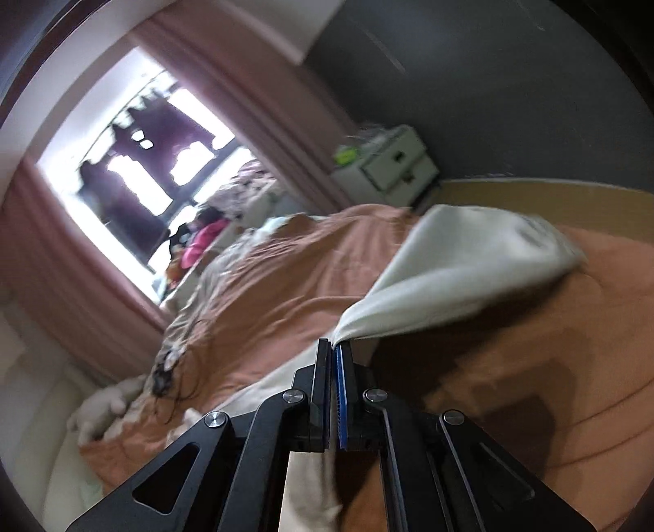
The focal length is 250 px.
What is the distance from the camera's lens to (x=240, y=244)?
1038 mm

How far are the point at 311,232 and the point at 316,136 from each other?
0.906 m

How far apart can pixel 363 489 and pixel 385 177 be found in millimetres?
1184

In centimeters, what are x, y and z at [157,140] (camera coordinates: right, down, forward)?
(-122.5, -101.4, 127.8)

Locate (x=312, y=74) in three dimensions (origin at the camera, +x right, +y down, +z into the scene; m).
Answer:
(-0.104, -1.331, 1.212)

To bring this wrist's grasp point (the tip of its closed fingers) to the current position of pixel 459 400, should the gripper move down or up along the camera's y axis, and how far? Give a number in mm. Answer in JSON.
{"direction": "down", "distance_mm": 70}

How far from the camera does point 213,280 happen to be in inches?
40.99

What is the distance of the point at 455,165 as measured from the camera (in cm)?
114.2

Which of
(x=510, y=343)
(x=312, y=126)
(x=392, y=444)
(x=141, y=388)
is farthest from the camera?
(x=312, y=126)

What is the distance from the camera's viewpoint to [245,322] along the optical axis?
60.0 cm

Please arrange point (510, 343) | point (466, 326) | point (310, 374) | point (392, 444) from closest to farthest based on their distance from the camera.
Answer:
1. point (392, 444)
2. point (310, 374)
3. point (510, 343)
4. point (466, 326)

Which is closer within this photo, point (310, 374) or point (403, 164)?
point (310, 374)

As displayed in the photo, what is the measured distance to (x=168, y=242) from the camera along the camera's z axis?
6.081 ft

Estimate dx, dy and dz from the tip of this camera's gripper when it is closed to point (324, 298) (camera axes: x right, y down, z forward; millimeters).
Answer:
(-9, -7, 324)

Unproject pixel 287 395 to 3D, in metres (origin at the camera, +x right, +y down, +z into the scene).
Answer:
(-0.014, 0.038, 0.077)

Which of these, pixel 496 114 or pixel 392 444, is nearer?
pixel 392 444

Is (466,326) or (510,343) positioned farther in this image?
(466,326)

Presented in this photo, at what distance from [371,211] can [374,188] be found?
24.09 inches

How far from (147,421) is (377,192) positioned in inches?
54.64

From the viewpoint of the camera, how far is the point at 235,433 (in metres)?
0.065

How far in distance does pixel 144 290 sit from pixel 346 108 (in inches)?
67.75

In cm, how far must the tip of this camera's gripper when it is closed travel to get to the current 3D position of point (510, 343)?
17.8

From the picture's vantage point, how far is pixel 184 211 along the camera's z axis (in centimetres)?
198.6

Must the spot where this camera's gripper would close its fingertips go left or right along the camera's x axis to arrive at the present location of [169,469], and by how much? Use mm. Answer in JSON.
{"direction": "left", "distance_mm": 43}

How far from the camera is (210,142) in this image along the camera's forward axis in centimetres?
144.3

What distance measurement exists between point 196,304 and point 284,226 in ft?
1.992

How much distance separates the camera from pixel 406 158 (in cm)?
111.9
